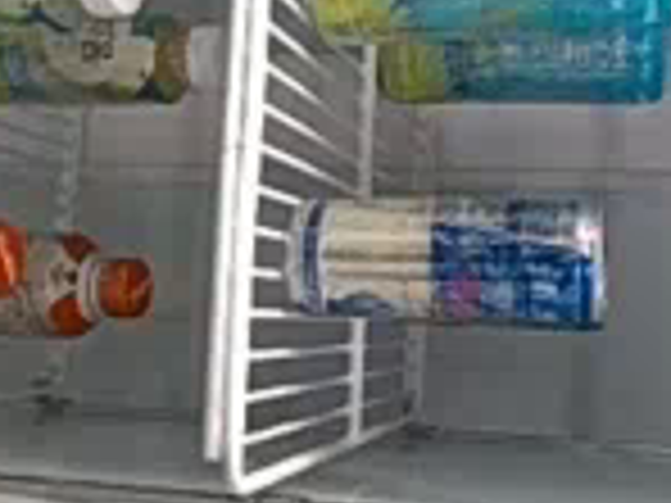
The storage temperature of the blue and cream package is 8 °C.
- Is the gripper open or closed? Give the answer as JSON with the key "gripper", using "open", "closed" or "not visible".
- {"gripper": "not visible"}
- Let me know the depth of the can at (451, 260).
- 16.0 inches.
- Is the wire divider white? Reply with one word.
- Yes
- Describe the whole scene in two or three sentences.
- Several packaged goods lie on a pale grey surface, separated by a white wire rack. A blue and cream package is to the right of the rack, and an item with an orange cap is to the left. More colourful packages, including green and teal ones, are partly visible along the top.
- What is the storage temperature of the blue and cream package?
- 8 °C
- Length of the straight line joining the spot at (364, 183) and the spot at (11, 464)?
- 9.0 inches.
